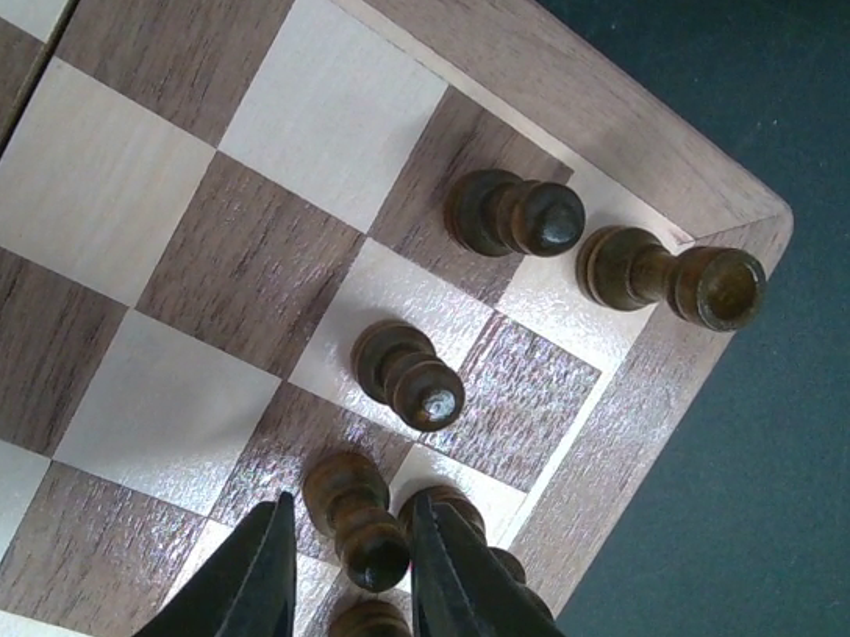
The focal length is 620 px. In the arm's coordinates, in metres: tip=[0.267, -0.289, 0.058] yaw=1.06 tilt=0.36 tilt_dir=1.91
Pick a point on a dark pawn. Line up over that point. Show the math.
Dark pawn: pixel (500, 213)
Going straight down, the gripper lands at: (355, 533)
Offset right in the image ~ 0.025 m
Offset up in the image ~ 0.050 m
Image right, in the arm's axes = (cos(yaw), sin(yaw)) = (cos(1.06), sin(1.06)) = (0.489, 0.872)
Image up, in the arm's axes = (-sin(yaw), cos(yaw)) = (-0.872, 0.489)
Move = offset right * image right + offset up * image up = 0.025 * (0.489, 0.872) + 0.050 * (-0.872, 0.489) = (-0.031, 0.046) m
Target = tip + move = (0.267, -0.289) + (-0.031, 0.046) = (0.236, -0.243) m
Length of the move = sqrt((-0.031)**2 + 0.046**2) = 0.055 m
Already lined up (within 0.02 m)? 0.055 >= 0.02, so no
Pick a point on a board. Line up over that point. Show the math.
Board: pixel (153, 170)
Going straight down, the gripper lands at: (355, 533)
Offset right in the image ~ -0.029 m
Offset up in the image ~ 0.056 m
Image right, in the arm's axes = (cos(yaw), sin(yaw)) = (cos(1.06), sin(1.06)) = (0.489, 0.872)
Image up, in the arm's axes = (-sin(yaw), cos(yaw)) = (-0.872, 0.489)
Move = offset right * image right + offset up * image up = -0.029 * (0.489, 0.872) + 0.056 * (-0.872, 0.489) = (-0.063, 0.002) m
Target = tip + move = (0.267, -0.289) + (-0.063, 0.002) = (0.204, -0.287) m
Length of the move = sqrt((-0.063)**2 + 0.002**2) = 0.063 m
Already lined up (within 0.02 m)? 0.063 >= 0.02, so no
